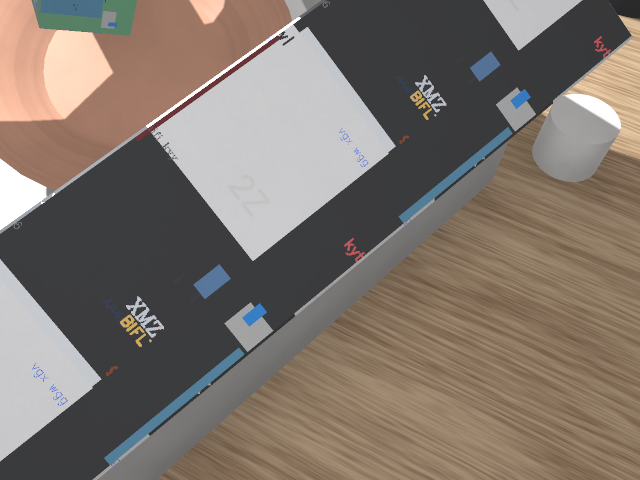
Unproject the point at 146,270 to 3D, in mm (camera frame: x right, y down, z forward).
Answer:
(-39, 7, 144)

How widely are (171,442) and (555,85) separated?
20.6 centimetres

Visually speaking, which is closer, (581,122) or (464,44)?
(464,44)

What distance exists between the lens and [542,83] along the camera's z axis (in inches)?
6.55

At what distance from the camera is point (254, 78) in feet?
0.49

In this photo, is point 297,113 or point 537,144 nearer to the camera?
point 297,113

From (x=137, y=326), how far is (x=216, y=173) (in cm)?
3.9

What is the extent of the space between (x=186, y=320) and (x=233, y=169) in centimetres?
3.6

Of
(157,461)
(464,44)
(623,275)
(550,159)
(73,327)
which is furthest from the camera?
(550,159)

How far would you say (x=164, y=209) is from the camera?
0.14 m

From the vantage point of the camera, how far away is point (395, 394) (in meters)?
0.32

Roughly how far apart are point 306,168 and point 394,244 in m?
0.18

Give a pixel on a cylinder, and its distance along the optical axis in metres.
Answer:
(575, 137), 0.374 metres

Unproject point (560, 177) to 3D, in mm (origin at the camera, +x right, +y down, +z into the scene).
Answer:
(149, -39, 398)

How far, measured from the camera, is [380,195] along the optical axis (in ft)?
0.51

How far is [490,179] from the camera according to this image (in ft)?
1.29

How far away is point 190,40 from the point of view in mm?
384

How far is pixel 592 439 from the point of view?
308mm
